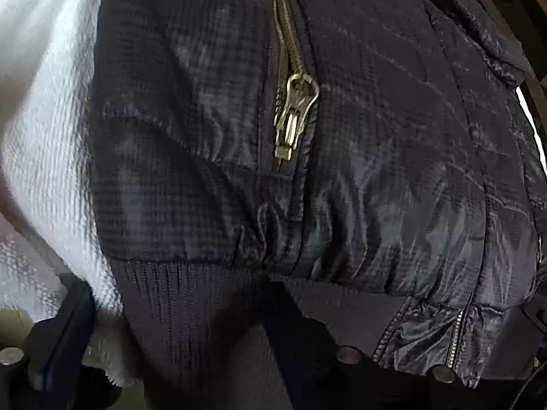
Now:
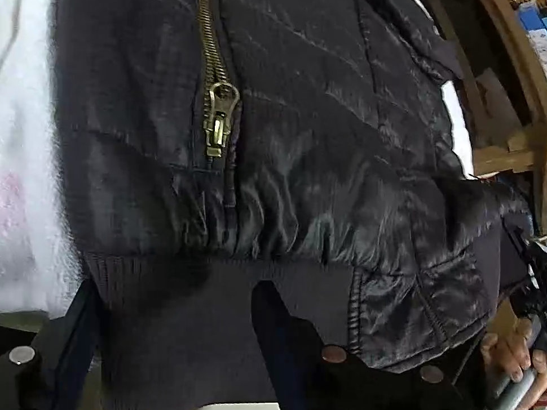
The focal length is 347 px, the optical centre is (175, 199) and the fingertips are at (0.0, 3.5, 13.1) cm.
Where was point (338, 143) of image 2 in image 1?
[418, 156]
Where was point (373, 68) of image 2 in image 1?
[454, 70]
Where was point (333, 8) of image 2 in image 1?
[404, 8]
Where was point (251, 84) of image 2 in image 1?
[330, 79]
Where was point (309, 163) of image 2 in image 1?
[388, 176]
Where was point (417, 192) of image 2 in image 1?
[499, 213]
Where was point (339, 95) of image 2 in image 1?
[424, 98]
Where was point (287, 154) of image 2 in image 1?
[365, 163]
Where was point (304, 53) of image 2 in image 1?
[384, 53]
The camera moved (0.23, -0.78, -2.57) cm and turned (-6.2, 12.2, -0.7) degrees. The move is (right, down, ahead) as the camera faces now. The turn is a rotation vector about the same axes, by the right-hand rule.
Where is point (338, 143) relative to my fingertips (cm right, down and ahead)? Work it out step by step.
Same point in image 1: (418, 156)
Lens distortion: too large to triangulate
Depth by eye ≈ 16.3 cm
Right of the camera ≈ 8.4 cm
Down from the camera ≈ -2.9 cm
From the fingertips = (right, down, depth) − fingertips = (8.4, -2.9, 16.3) − (0.0, 3.5, 13.1) = (8.4, -6.4, 3.2) cm
Is that point where the fingertips would close? no
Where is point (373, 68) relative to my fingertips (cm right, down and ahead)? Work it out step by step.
Same point in image 1: (454, 70)
Lens distortion: too large to triangulate
Depth by eye ≈ 22.5 cm
Right of the camera ≈ 15.5 cm
Down from the camera ≈ -10.3 cm
From the fingertips = (right, down, depth) − fingertips = (15.5, -10.3, 22.5) − (0.0, 3.5, 13.1) = (15.5, -13.8, 9.4) cm
Is that point where the fingertips would close? no
